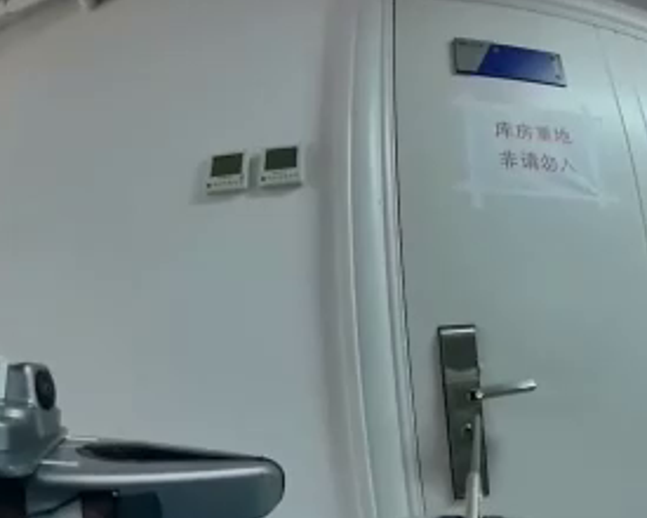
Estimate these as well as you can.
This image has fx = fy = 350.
### Say which is nearer to the lens: the spot at x=563, y=356 or the spot at x=179, y=434.
The spot at x=563, y=356.

### Say which is nearer to the lens: the spot at x=575, y=147 or the spot at x=488, y=413.
The spot at x=488, y=413.

### Say which is nearer to the lens: the spot at x=332, y=50 or the lock plate located at x=462, y=406.
The lock plate located at x=462, y=406.

### Estimate the distance from the camera to the spot at x=217, y=78.
83 cm.

### please estimate depth for the spot at x=615, y=41
73 cm.

### Distance between the spot at x=332, y=50 and the lock plate located at x=462, y=406 please
80 cm.

### So how far is the spot at x=615, y=41 from the spot at x=217, y=78?
102 cm.

